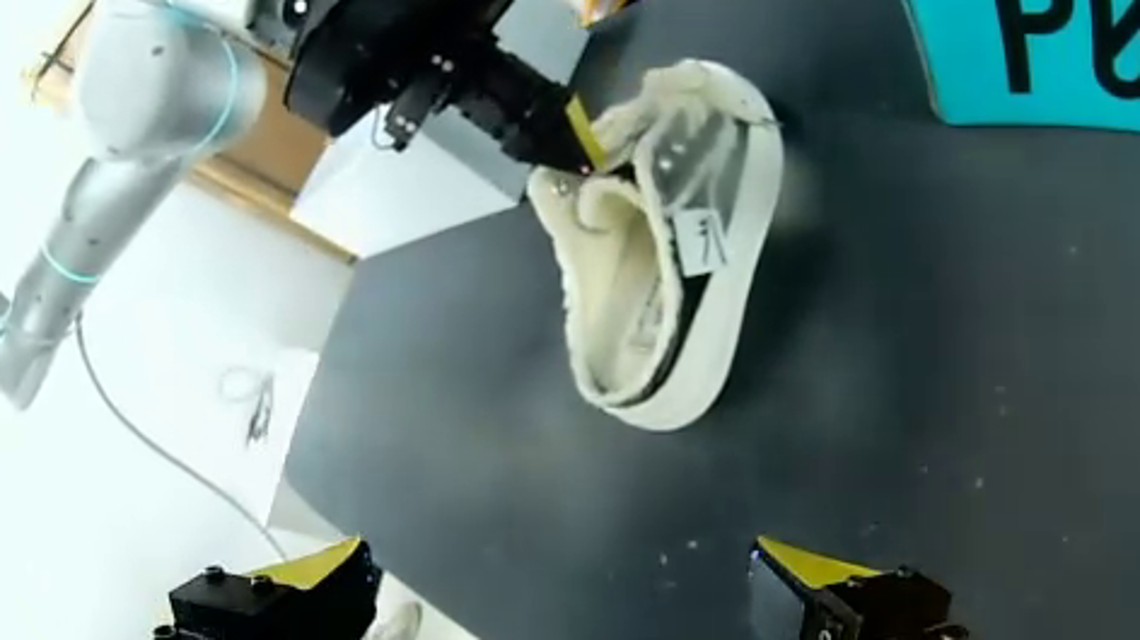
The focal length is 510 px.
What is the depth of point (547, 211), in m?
0.282
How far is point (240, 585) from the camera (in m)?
0.071
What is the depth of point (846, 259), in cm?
24.2
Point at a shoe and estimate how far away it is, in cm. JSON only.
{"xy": [660, 233], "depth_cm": 23.2}
